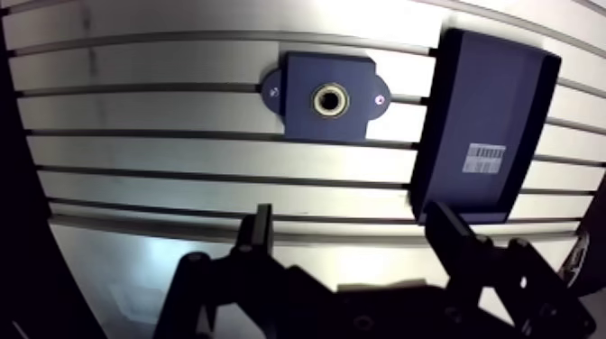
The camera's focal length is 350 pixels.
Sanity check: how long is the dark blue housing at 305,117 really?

0.120 m

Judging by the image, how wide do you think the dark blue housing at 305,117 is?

0.078 m

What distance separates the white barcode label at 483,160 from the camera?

0.342 m

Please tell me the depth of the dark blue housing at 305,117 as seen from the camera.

0.301 m

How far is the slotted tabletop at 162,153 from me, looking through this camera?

0.348 m

